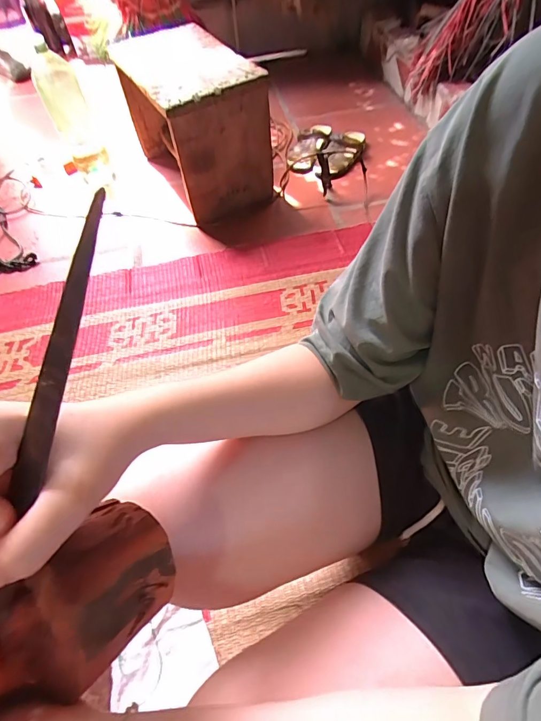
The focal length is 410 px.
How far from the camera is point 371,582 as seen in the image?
0.36 metres

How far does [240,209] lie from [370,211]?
34.7 centimetres

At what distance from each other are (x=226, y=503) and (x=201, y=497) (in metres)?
0.02

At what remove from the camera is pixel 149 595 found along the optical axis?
0.751 ft

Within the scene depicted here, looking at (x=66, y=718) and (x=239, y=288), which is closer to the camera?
(x=66, y=718)

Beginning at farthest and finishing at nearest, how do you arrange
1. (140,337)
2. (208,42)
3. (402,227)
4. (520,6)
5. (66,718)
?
(520,6)
(208,42)
(140,337)
(402,227)
(66,718)

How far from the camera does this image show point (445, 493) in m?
0.37

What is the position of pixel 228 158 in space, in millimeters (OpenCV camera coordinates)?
(-101, -486, 984)

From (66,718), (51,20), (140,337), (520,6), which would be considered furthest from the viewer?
(51,20)

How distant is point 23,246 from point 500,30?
1440 mm

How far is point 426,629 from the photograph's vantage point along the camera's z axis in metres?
0.31

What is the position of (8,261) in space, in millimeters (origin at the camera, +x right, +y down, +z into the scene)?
(-623, -235, 970)

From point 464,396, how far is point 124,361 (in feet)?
2.15

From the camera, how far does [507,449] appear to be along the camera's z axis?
1.013 ft

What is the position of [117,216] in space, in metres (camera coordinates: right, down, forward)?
(-0.390, -0.368, 1.044)

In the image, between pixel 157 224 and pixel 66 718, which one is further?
pixel 157 224

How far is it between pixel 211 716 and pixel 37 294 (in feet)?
3.03

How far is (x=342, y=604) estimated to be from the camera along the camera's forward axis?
337mm

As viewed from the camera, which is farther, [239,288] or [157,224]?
[157,224]

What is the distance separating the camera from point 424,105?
1348 millimetres

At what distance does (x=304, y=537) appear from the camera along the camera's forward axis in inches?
13.36

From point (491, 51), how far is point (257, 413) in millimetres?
1444

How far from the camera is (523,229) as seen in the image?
0.21 m
